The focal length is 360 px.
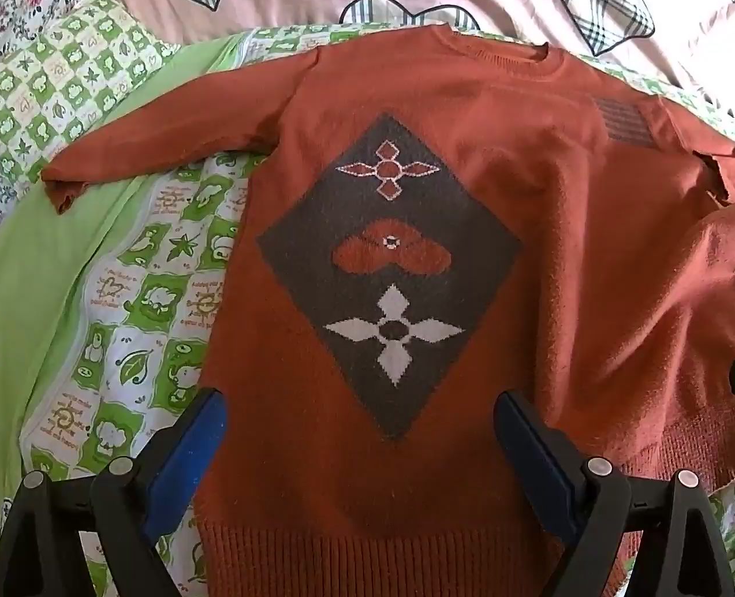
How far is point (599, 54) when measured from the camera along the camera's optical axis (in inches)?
14.99

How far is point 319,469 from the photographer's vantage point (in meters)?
0.151

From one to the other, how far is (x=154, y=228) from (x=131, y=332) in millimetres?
95

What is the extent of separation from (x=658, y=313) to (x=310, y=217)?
0.226m

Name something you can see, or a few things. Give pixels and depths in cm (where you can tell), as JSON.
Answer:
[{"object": "matching pillow", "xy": [49, 84]}, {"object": "dark diamond motif", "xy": [390, 275], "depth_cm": 21.2}, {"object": "small rust-orange knitted sweater", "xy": [511, 205], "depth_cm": 23.7}]

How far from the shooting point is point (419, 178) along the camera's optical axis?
0.825 feet

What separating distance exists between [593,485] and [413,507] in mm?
96

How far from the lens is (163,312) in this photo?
0.202 m

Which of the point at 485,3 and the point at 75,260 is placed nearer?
the point at 75,260

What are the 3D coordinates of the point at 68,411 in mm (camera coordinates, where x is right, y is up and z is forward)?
(-186, -72, 157)

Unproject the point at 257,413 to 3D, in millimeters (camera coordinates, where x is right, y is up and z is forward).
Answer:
(-55, -57, 167)

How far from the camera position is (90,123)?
34.6 centimetres

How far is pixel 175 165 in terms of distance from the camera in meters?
0.284

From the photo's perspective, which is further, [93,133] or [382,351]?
[93,133]

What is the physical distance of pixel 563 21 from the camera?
35.5cm

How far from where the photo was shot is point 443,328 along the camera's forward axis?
192 mm

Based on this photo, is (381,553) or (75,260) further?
(75,260)

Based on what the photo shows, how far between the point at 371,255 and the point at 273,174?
10.7 cm
